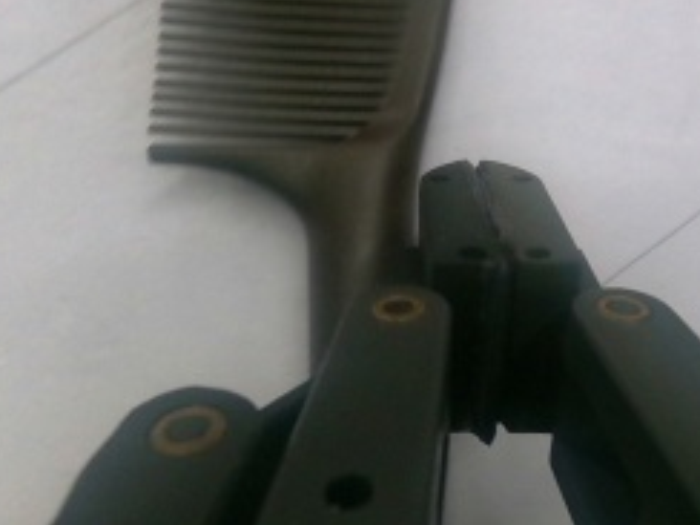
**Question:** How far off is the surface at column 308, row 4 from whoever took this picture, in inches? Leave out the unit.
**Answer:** 4.6

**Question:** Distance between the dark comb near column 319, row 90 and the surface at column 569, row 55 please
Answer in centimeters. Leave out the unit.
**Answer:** 4.9

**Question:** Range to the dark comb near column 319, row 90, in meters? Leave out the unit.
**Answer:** 0.116

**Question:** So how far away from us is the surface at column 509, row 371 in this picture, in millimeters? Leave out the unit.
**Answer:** 88

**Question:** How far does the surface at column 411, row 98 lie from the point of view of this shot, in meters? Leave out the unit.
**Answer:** 0.114

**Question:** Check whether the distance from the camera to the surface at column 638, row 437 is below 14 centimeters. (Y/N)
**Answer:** Y

